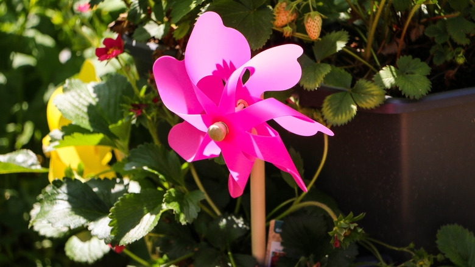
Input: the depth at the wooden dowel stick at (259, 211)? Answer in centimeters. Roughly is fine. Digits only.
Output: 77
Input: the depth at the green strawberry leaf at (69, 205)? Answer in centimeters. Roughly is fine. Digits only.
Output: 79
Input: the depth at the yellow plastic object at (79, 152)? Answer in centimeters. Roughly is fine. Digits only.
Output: 92
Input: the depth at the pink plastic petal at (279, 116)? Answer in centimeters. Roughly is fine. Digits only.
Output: 63
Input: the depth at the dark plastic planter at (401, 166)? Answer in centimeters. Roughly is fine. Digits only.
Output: 73
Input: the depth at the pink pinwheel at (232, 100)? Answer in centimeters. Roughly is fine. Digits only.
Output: 63
